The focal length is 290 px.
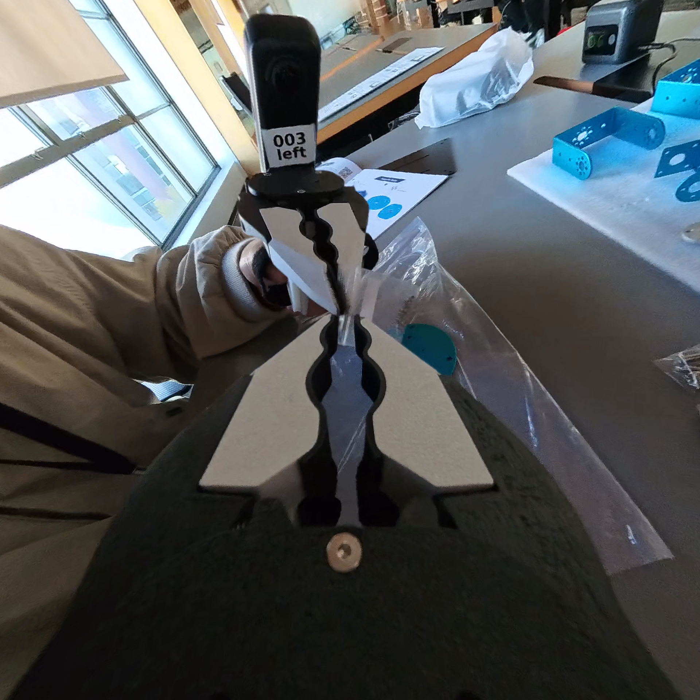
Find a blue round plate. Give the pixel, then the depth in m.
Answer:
(430, 346), 0.243 m

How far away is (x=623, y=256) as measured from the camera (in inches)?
8.59

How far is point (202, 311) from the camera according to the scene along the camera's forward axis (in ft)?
1.195

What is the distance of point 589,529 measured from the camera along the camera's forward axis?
0.139 metres

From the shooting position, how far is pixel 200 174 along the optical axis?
12.629 ft

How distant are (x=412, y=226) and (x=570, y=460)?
0.832 feet

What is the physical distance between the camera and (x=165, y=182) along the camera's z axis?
10.299ft

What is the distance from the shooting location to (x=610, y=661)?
1.53 inches

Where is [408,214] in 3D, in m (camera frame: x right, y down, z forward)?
(0.078, -0.179, 0.390)

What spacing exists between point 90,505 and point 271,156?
1.107ft

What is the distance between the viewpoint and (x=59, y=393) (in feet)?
0.934

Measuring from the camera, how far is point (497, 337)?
22.0 centimetres

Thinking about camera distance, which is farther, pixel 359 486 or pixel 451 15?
pixel 451 15

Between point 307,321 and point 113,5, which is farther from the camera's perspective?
point 113,5

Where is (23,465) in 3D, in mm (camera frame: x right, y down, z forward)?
(-269, 96, 243)

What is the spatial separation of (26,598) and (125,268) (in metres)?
0.335

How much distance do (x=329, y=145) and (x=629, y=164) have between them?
3.133 feet

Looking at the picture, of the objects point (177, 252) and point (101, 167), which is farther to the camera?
point (101, 167)
